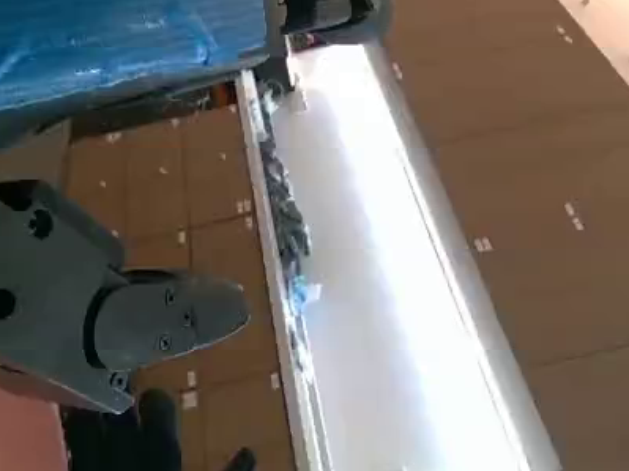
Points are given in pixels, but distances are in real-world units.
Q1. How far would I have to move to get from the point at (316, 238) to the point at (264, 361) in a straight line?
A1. 0.65 m

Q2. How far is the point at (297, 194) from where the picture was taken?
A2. 2.67 m

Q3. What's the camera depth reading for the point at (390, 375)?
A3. 2.11 m

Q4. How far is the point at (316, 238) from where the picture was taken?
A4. 2.50 m

